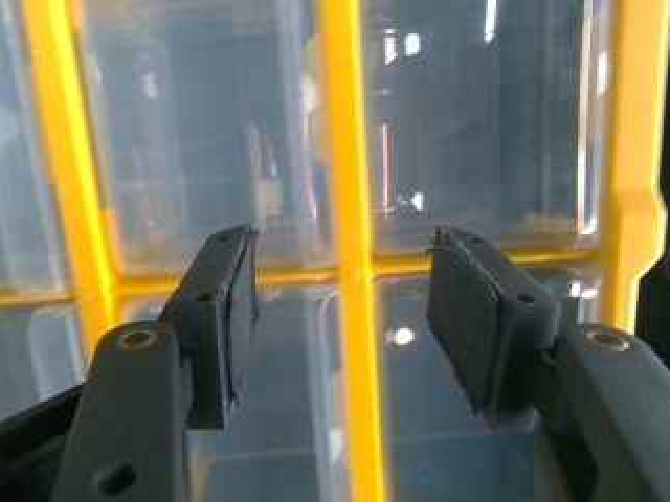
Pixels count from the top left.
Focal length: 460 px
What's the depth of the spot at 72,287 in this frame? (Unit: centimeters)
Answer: 15.8cm
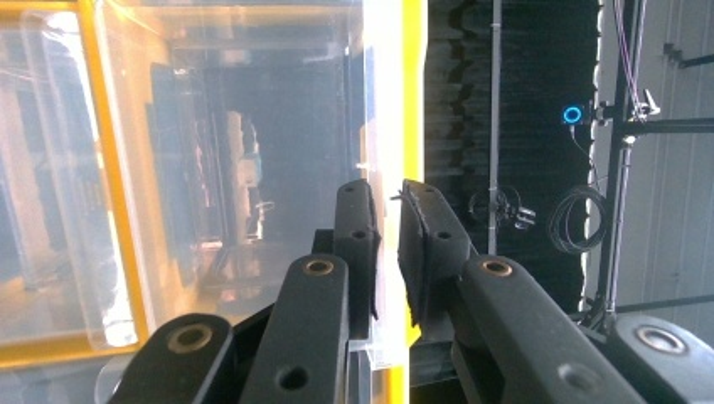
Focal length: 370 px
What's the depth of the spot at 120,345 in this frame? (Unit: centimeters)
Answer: 12.7cm
